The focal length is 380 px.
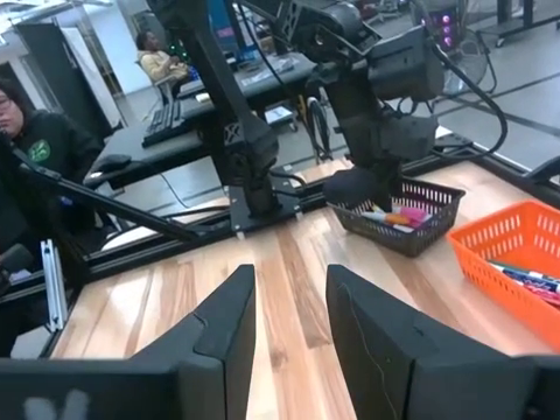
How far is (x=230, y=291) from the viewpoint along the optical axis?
0.086 metres

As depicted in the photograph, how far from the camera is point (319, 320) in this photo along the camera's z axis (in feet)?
1.470

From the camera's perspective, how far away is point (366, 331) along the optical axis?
0.077m

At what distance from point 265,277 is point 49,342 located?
0.343 meters

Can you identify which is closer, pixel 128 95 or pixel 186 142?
pixel 186 142

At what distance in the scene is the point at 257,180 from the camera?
2.069 feet

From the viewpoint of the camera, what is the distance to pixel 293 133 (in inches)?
146.42

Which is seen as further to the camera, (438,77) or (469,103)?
(469,103)

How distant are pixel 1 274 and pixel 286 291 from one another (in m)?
0.569

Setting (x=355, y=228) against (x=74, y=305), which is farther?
(x=74, y=305)

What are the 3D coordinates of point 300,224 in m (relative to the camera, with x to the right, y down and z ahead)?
(0.033, 0.025, 0.640)

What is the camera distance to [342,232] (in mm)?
588

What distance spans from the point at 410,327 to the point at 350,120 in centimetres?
42.7

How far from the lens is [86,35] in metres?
3.912

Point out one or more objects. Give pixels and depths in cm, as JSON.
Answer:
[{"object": "orange basket", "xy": [551, 270], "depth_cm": 42.3}]

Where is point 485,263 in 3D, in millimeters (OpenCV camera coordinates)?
(201, 52, 384)

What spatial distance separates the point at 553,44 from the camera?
12.311 ft

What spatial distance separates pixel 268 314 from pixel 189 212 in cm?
36.9
